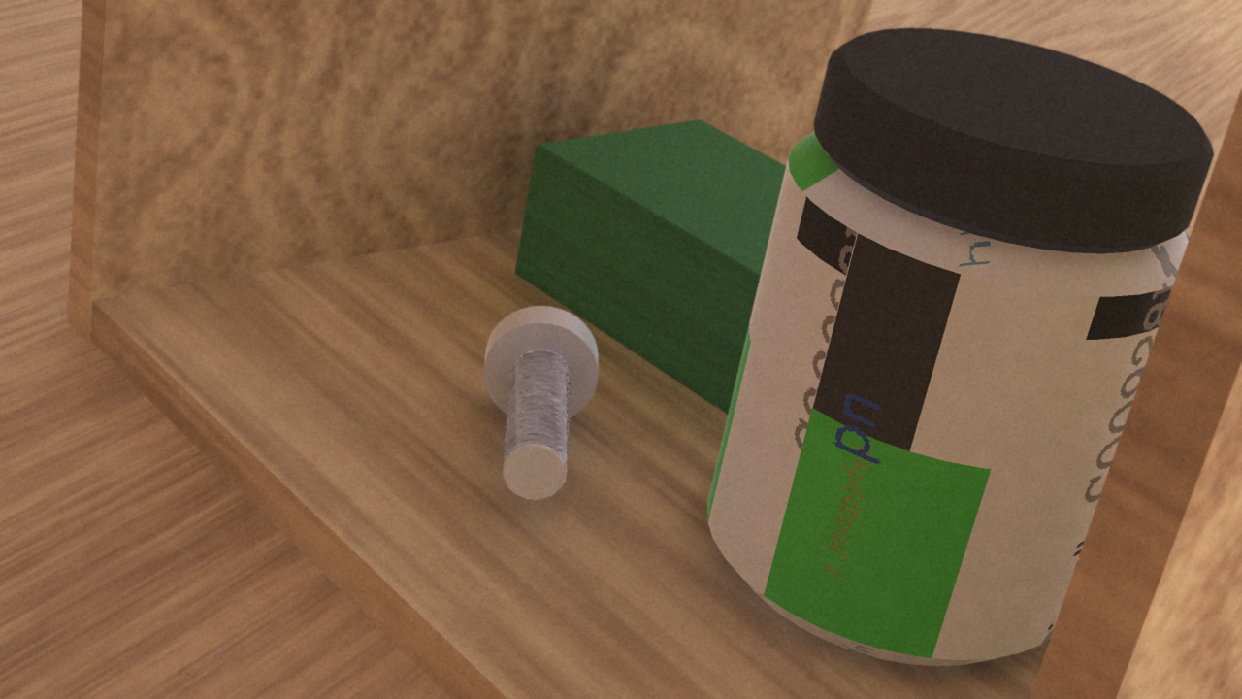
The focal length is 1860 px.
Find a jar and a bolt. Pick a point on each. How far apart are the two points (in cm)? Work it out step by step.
Jar: at (949, 340), depth ≈ 28.9 cm
Bolt: at (539, 392), depth ≈ 35.0 cm
Gap in the image plane ≈ 6.7 cm
Depth gap = 35.0 - 28.9 = 6.1 cm
Straight-line distance = √(gap in the image plane² + depth gap²) = √(6.7² + 6.1²) = 9.1 cm
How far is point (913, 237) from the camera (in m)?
0.288
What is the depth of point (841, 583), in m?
0.313
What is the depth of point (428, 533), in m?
0.333
